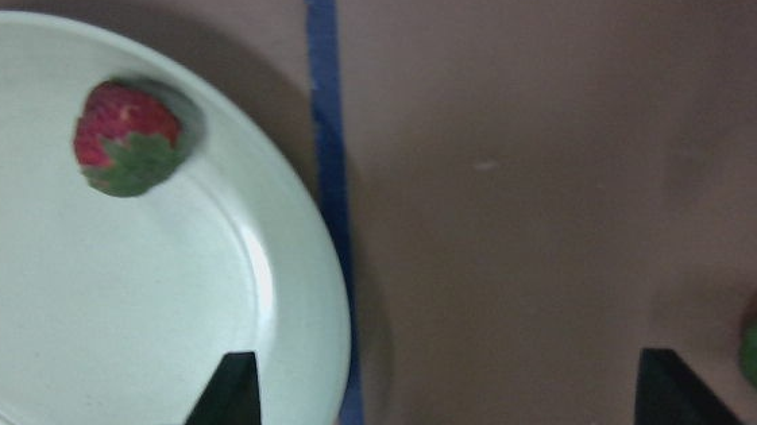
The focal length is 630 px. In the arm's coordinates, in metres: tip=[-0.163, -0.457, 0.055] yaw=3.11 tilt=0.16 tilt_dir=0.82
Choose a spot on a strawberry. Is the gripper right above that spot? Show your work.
Strawberry: at (127, 132)
Where the gripper would land: (456, 278)
Offset right in the picture ≈ -0.089 m
Offset up in the picture ≈ 0.056 m
Picture right, in the arm's axes = (cos(yaw), sin(yaw)) = (cos(3.11), sin(3.11)) = (-1.000, 0.032)
Picture up, in the arm's axes = (-sin(yaw), cos(yaw)) = (-0.032, -1.000)
Move = offset right × picture right + offset up × picture up = -0.089 × (-1.000, 0.032) + 0.056 × (-0.032, -1.000) = (0.087, -0.059) m
Target = tip + move = (-0.163, -0.457) + (0.087, -0.059) = (-0.076, -0.516) m
Distance to move = √(0.087² + (-0.059)²) = 0.105 m
Lined up (within 0.02 m)? 0.105 ≥ 0.02, so no
